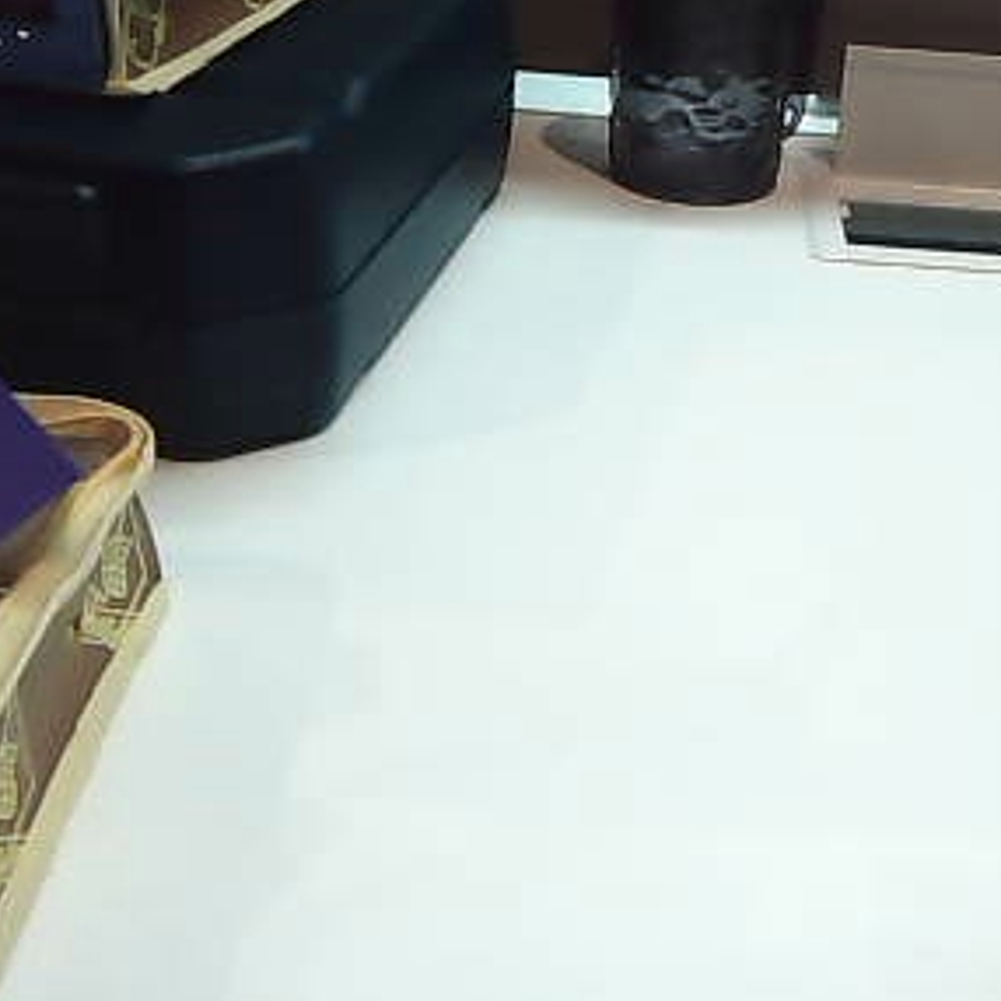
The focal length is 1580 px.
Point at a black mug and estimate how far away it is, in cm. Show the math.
Location: (715, 1)
Edges: (613, 55), (808, 68)
Span in pixels = √((808 - 613)² + (68 - 55)²) = 195 px
Physical span ≈ 8.1 cm
Distance from the camera = focal length · physical span / span in pixels = 1580 · 8.1 / 195 = 65.6 cm
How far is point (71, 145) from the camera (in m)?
0.405
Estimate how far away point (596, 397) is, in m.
0.502
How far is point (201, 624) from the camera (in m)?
0.384
